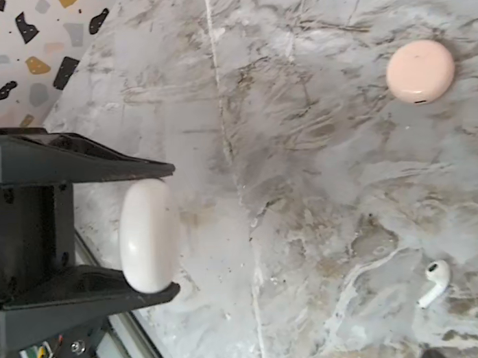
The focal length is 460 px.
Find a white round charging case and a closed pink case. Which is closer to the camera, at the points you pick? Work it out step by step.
White round charging case: pixel (150, 235), depth ≈ 19.9 cm
Closed pink case: pixel (419, 71), depth ≈ 35.7 cm
Compare the depths: 19.9 < 35.7
Closer to the camera: white round charging case
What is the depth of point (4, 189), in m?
0.221
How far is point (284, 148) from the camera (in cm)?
42.8
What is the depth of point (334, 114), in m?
0.410
